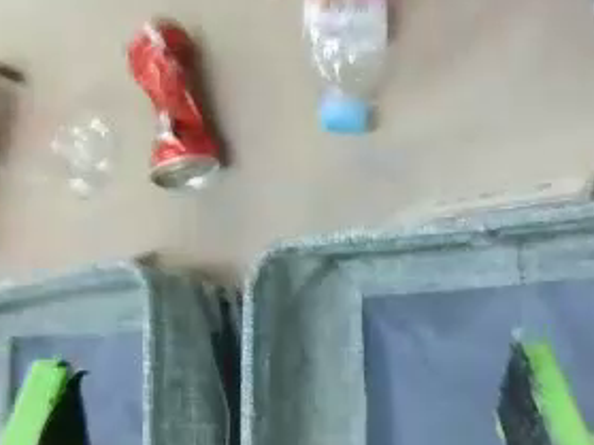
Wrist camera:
The depth of point column 318, row 399 is 485 millimetres.
The depth of point column 62, row 309 is 610 millimetres.
The depth of point column 375, row 431 is 472 millimetres.
